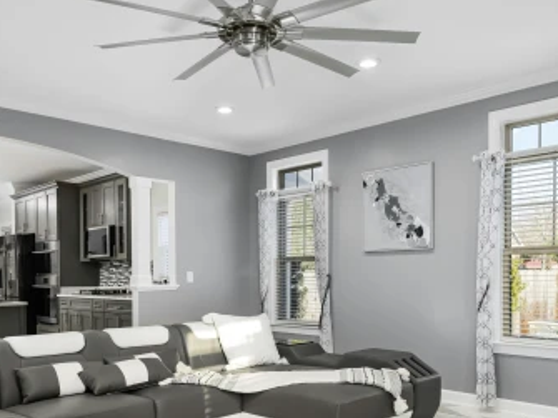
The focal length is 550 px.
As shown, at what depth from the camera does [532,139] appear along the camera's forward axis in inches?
189

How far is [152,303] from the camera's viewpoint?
20.3 feet

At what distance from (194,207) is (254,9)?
13.2ft

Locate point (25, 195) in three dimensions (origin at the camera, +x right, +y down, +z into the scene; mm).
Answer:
(-4175, -151, 9462)

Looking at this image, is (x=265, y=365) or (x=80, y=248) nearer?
(x=265, y=365)

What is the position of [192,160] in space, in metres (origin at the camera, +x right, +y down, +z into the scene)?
(-1.02, -0.53, 6.79)

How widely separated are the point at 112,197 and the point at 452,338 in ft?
16.3

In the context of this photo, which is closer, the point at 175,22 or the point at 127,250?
the point at 175,22

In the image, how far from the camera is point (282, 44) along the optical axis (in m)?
3.22

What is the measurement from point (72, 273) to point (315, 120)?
4.55 m

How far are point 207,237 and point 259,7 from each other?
4201mm

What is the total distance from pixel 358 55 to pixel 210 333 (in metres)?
2.54

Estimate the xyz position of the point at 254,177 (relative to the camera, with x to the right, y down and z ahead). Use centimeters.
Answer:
(-31, -36, 733)

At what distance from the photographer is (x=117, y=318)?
6.62 meters

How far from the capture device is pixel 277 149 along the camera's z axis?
23.1 ft

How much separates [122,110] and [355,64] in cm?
250

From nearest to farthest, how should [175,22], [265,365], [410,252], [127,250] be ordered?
[175,22], [265,365], [410,252], [127,250]

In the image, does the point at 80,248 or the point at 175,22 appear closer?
the point at 175,22

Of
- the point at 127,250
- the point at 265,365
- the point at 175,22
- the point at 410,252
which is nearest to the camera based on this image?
the point at 175,22

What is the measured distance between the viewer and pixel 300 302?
21.7ft

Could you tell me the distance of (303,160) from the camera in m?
6.64

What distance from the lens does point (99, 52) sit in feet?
14.2

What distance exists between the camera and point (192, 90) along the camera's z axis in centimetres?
512
